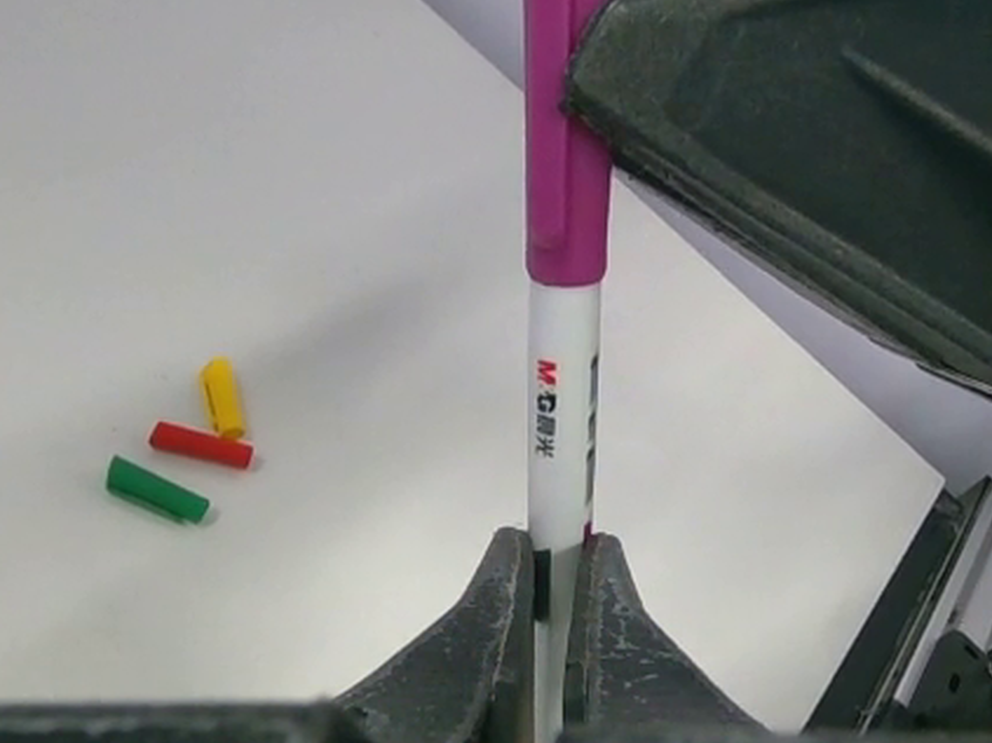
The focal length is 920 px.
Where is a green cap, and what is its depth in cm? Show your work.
Position in the image: (158, 491)
Endpoints: (108, 470), (203, 518)
Apparent span = sqrt((203 - 108)**2 + (518 - 470)**2) = 106 px
True span ~ 4.1 cm
Distance from the camera = focal length * true span / apparent span = 920 * 4.1 / 106 = 35.6 cm
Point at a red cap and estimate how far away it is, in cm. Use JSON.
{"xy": [205, 444], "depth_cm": 39.9}
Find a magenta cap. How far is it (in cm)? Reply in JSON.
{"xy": [561, 207], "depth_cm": 11.9}
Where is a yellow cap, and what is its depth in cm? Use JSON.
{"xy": [221, 394], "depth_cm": 42.1}
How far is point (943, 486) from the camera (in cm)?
73.5
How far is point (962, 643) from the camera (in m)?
0.56
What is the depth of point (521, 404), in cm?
52.3
